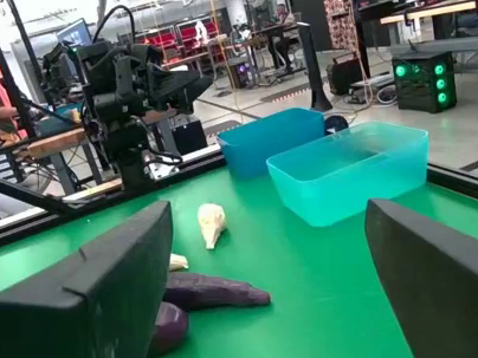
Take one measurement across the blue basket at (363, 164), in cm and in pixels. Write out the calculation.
Real span: about 19.9 cm
Edge pixels: (280, 198), (428, 143)
Span in pixels = sqrt((428 - 280)^2 + (198 - 143)^2) = 158 px
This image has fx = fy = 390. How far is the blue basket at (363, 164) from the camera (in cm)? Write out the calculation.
Depth = focal length * real span / span in pixels = 390 * 19.9 / 158 = 49.1 cm
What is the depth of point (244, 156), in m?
0.679
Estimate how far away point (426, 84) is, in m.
3.218
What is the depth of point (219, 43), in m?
4.558
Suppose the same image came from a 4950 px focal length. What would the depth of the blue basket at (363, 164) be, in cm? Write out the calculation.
Depth = focal length * real span / span in pixels = 4950 * 19.9 / 158 = 623.4 cm
